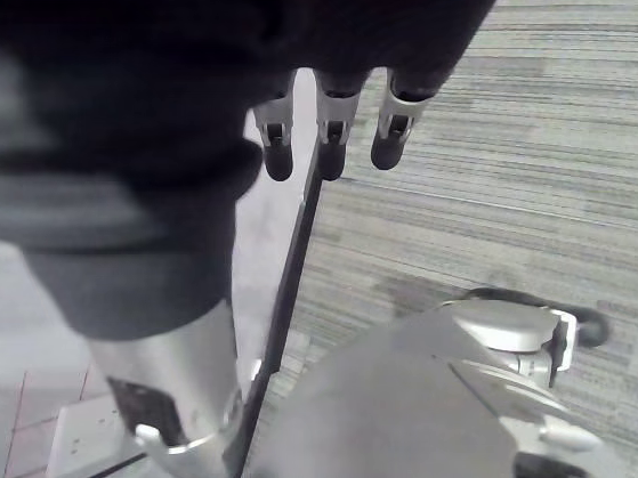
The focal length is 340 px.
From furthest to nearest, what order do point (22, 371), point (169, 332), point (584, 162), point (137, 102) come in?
point (584, 162) > point (22, 371) > point (169, 332) > point (137, 102)

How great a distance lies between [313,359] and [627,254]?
54.8cm

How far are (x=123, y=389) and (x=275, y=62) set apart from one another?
71mm

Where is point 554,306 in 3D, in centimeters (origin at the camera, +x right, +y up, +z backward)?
(36.5, -10.5, -54.5)

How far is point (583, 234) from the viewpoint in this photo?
1.785 feet

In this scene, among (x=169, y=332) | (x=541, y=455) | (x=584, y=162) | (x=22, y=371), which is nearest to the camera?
(x=169, y=332)

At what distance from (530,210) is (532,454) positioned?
542 millimetres

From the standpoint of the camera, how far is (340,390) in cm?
13.6

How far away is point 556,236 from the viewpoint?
0.559 m

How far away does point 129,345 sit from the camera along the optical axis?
0.066m

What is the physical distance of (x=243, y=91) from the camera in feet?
0.168

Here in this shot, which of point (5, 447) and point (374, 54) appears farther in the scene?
point (5, 447)

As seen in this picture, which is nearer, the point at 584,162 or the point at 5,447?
the point at 5,447

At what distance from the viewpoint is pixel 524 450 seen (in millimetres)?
124

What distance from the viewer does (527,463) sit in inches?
4.89

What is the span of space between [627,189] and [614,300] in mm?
167

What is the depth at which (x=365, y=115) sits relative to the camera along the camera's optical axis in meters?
0.736

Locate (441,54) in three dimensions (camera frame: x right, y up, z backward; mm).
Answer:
(24, 37, -70)

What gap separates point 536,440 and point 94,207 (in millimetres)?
162

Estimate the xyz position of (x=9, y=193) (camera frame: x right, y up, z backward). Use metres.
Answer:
(-0.042, 0.006, -0.046)

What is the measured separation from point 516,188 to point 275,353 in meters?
0.555

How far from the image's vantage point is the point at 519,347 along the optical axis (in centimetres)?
26.8

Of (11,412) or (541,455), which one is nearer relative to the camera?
(541,455)
